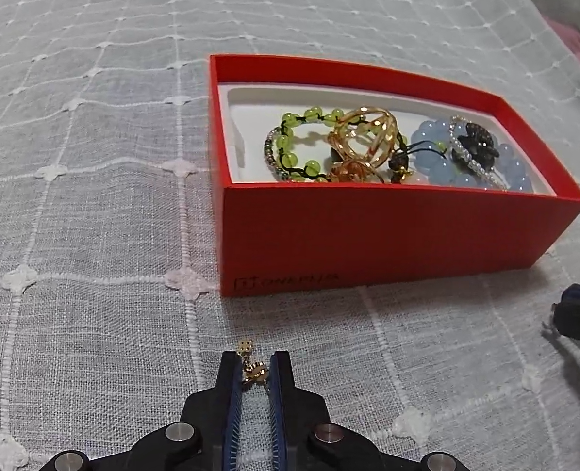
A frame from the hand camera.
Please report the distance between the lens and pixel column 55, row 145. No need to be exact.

Pixel column 55, row 145 sits about 7 inches away.

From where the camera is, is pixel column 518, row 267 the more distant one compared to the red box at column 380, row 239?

Yes

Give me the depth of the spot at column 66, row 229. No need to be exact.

Depth: 5 inches.

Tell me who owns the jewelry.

I can't tell who owns it from a photo.

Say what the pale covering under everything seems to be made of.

It seems to be made of woven fabric.

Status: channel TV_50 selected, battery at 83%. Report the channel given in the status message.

TV_50

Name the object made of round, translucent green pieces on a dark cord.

It looks like a beaded bracelet.

